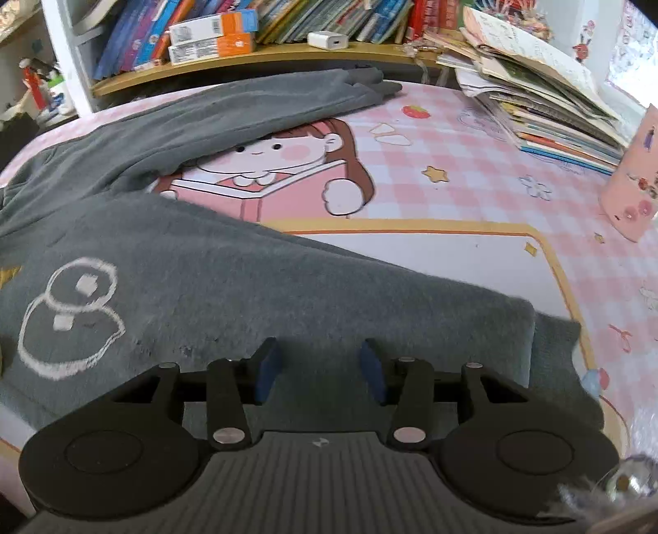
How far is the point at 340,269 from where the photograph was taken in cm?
15.7

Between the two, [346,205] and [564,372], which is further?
[346,205]

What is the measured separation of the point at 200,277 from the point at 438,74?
49.5cm

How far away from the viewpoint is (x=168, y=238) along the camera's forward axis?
180 mm

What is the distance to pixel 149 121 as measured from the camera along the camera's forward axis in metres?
0.321

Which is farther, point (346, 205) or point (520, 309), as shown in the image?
point (346, 205)

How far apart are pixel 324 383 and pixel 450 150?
0.277 m

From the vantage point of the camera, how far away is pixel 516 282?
194 millimetres

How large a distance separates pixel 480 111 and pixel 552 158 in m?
0.128

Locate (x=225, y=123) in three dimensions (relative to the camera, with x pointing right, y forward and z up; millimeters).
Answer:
(-105, 304, 168)

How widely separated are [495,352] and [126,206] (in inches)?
10.33

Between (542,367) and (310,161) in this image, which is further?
(310,161)

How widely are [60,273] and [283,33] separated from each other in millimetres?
501

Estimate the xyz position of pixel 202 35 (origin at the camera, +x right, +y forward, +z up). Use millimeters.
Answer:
(-189, 357, 385)

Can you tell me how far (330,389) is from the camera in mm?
130

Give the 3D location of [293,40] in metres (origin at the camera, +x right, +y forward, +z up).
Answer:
(-0.045, 0.424, 0.411)

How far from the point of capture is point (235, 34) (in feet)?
1.202

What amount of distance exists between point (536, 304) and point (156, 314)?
9.83 inches

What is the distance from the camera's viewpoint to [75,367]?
5.14 inches

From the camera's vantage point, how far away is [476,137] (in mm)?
312

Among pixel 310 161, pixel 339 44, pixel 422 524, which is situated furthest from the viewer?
pixel 339 44

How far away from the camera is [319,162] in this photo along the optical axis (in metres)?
0.270

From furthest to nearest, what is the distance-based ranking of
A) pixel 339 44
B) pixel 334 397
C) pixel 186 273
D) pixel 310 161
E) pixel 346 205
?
pixel 339 44 > pixel 310 161 > pixel 346 205 > pixel 186 273 > pixel 334 397
